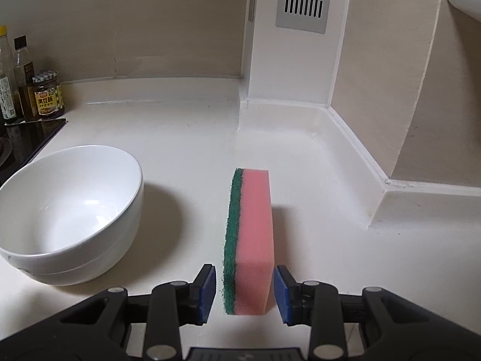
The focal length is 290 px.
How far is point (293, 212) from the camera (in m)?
0.327
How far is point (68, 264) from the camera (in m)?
0.170
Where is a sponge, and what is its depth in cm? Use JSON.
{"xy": [251, 238], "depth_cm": 19.3}
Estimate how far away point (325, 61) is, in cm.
41.8
